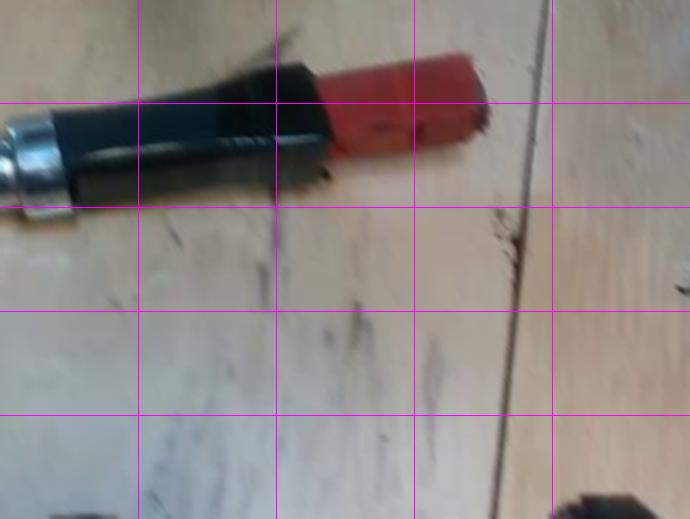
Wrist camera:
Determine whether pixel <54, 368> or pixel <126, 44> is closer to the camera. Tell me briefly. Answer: pixel <54, 368>
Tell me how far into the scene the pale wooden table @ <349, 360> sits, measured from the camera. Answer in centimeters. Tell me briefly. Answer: About 32.3 cm from the camera.
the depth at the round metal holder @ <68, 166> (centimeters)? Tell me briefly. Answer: 30.7 cm, roughly.
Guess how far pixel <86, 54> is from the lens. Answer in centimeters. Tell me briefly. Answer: It's about 35.3 cm away.
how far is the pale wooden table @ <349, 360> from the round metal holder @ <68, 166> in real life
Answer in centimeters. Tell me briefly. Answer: It comes to 8.9 cm.
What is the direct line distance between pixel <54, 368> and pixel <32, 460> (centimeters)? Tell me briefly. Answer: Approximately 2.5 cm.
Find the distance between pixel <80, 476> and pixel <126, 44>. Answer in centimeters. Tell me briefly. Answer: About 13.3 cm apart.
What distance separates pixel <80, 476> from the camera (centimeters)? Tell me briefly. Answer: Somewhere near 29.2 cm.
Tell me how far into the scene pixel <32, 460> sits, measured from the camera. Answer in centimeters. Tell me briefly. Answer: Somewhere near 29.2 cm.
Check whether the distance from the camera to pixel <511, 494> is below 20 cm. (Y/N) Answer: N
